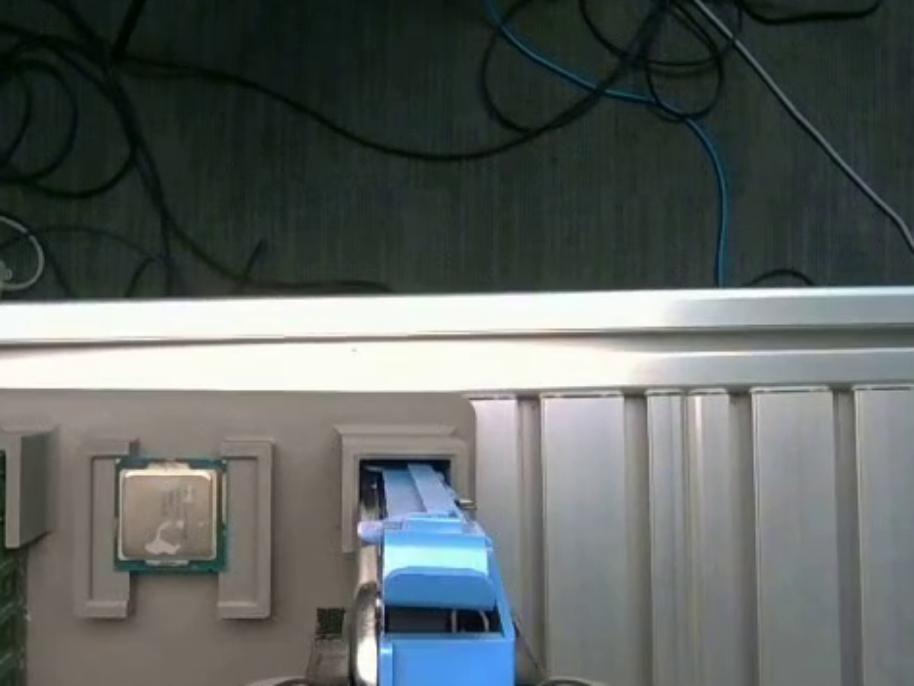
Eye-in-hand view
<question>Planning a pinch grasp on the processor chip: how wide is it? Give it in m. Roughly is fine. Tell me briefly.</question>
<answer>0.03 m</answer>
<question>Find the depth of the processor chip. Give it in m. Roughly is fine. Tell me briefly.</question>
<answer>That's 0.25 m.</answer>
